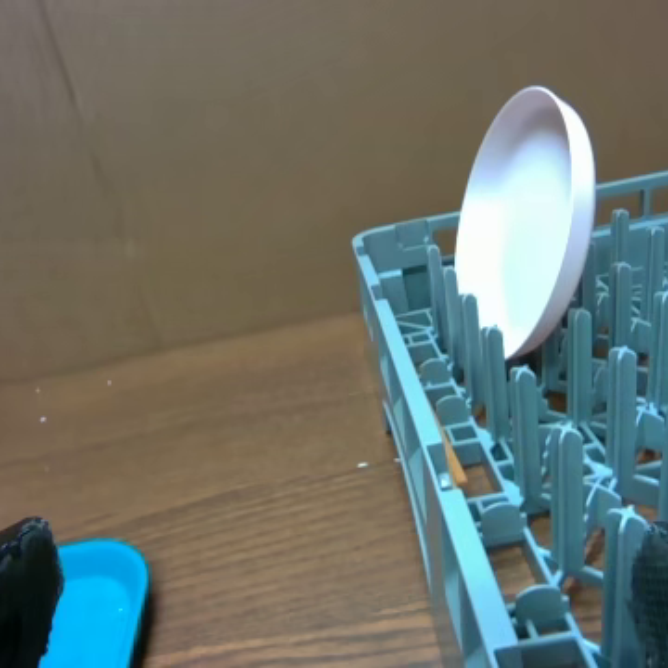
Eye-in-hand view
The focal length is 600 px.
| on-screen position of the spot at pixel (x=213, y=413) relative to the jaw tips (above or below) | above |
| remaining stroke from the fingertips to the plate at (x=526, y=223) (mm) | 354 |
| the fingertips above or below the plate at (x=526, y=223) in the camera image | below |
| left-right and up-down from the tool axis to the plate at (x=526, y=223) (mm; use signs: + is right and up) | [128, -37] |
